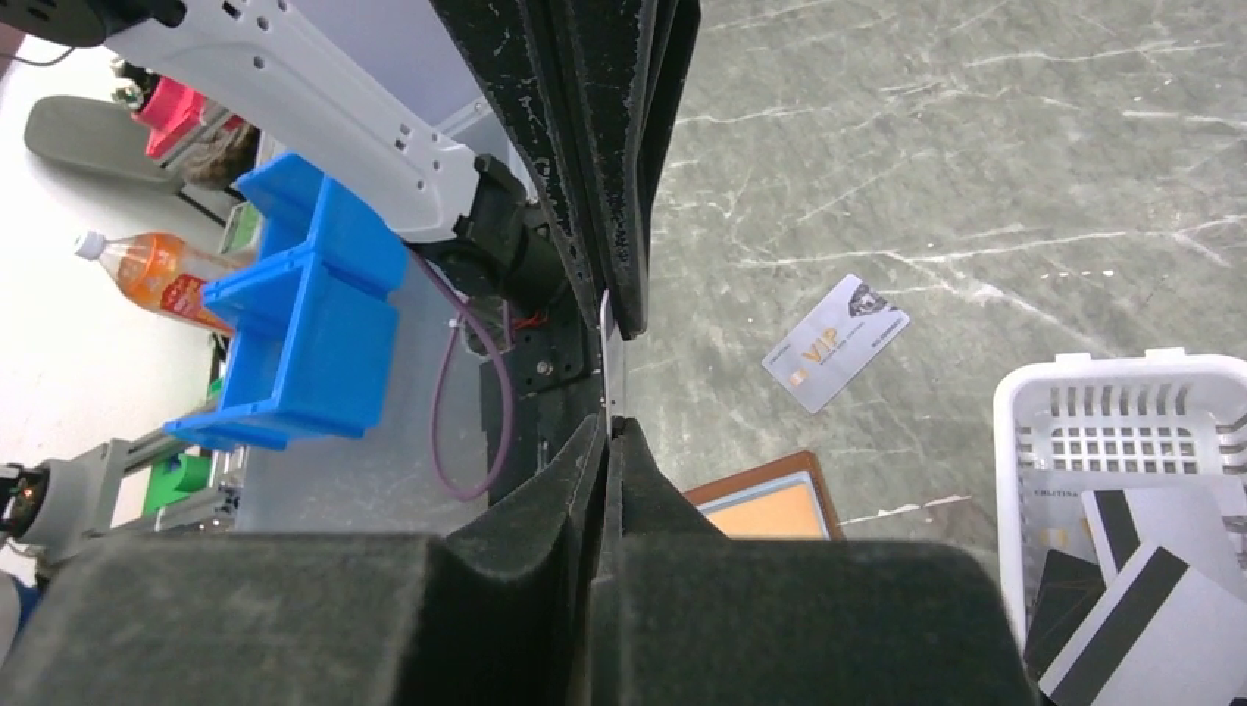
What is the depth value of the white basket? Measure in centimetres. Answer in a sentence.
In camera coordinates, the white basket has a depth of 32.1 cm.
Tell me how wide the grey-white credit card near 837,339 is. Measure in centimetres. Answer in a sentence.
A grasp on the grey-white credit card near 837,339 requires a jaw opening of about 5.2 cm.
Any idea how far the white basket near 1131,415 is from the grey-white credit card near 837,339? Measure in centimetres. Answer in a sentence.
The grey-white credit card near 837,339 lies at a distance from the white basket near 1131,415 of about 15.9 cm.
Report the longest visible dimension of the grey-white credit card near 837,339. Measure in centimetres. Answer in a sentence.
The maximum extent of the grey-white credit card near 837,339 is roughly 8.4 cm.
